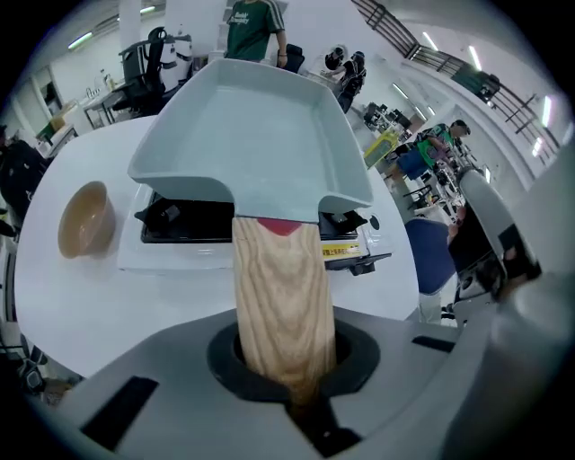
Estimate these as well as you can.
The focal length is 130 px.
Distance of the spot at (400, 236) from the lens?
0.33 meters.
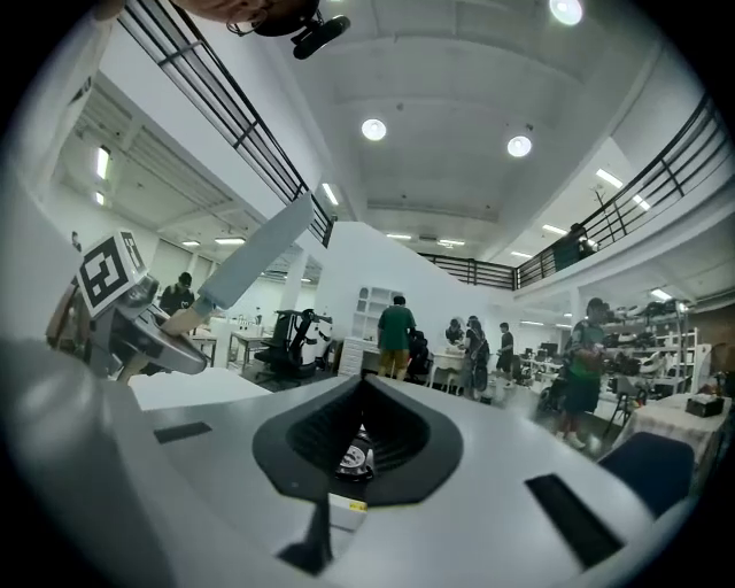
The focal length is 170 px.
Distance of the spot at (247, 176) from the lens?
1.85 meters.
